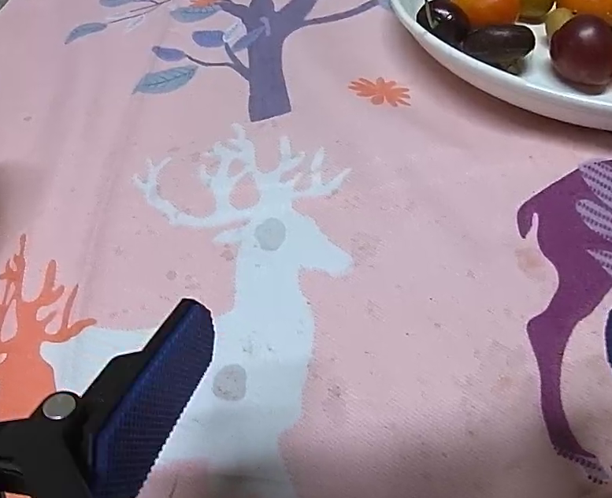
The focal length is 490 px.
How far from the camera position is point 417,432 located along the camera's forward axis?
14.7 cm

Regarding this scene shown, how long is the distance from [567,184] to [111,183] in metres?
0.22

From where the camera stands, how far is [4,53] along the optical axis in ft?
1.18

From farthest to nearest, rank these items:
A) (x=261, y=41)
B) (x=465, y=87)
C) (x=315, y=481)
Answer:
1. (x=261, y=41)
2. (x=465, y=87)
3. (x=315, y=481)

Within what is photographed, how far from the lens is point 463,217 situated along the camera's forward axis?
193 mm

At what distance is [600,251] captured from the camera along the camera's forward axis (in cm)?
17.1

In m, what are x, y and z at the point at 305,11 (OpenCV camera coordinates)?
(-0.006, -0.165, 0.313)

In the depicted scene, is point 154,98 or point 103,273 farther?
point 154,98

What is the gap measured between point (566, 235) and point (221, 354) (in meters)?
0.14

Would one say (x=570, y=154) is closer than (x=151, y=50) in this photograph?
Yes

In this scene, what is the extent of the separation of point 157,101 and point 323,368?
0.19m

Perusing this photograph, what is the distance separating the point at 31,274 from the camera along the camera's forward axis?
8.29 inches

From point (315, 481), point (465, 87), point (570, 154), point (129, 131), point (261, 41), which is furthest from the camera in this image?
point (261, 41)

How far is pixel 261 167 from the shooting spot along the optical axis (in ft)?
0.75

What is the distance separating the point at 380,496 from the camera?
137 millimetres

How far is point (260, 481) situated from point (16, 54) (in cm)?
39.8

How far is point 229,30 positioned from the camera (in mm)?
313

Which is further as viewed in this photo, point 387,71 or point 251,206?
point 387,71

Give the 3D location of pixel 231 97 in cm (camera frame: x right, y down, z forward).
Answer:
(-4.5, -8.4, 26.5)

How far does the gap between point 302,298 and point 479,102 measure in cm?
13.8

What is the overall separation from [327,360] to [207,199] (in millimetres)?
97

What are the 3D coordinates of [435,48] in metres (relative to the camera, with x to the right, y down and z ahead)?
(0.061, -0.097, 0.213)

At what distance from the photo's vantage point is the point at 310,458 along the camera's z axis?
14.8 centimetres
